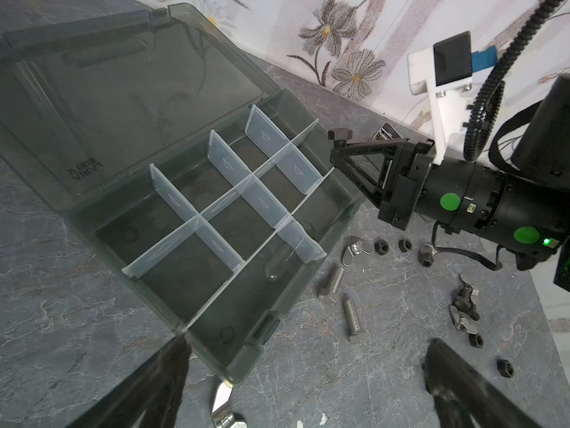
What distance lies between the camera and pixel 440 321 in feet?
1.255

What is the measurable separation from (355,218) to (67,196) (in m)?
0.347

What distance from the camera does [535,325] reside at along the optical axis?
1.586 ft

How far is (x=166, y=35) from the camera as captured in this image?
1.191 ft

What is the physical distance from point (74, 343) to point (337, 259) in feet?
0.946

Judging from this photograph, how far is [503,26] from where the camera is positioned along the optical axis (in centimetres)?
39.1

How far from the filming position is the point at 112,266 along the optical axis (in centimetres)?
21.1

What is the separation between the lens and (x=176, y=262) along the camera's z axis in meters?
0.268

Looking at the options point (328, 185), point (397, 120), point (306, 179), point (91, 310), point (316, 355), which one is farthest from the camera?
point (397, 120)

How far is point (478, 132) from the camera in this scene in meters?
0.185

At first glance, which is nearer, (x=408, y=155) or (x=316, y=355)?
(x=408, y=155)

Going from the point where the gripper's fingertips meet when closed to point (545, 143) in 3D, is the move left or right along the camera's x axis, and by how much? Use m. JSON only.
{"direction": "right", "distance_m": 0.167}

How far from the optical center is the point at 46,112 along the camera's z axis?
0.271 m

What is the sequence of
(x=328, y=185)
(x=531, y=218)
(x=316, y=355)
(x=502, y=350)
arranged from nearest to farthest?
(x=531, y=218)
(x=316, y=355)
(x=328, y=185)
(x=502, y=350)

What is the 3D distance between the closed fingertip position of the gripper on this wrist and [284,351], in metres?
0.210

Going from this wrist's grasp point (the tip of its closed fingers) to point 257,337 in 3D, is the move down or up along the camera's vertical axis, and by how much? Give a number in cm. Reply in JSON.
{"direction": "down", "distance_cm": 6.4}

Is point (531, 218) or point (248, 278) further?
point (248, 278)

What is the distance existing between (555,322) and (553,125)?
0.734 meters

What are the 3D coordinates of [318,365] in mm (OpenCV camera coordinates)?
(42, 171, 288)

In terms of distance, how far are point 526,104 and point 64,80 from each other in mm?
866

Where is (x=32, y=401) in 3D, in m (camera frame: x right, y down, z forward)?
(-0.192, 0.134, 0.204)

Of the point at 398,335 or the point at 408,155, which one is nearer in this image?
the point at 408,155

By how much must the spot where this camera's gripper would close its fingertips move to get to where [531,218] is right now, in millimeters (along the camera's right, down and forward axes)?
(181, -47, 71)

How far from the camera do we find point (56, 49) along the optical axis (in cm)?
29.7

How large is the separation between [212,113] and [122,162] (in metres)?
0.132

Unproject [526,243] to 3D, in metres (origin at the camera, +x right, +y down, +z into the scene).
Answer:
(0.190, 0.022, 0.170)

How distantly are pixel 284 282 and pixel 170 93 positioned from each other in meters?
0.280
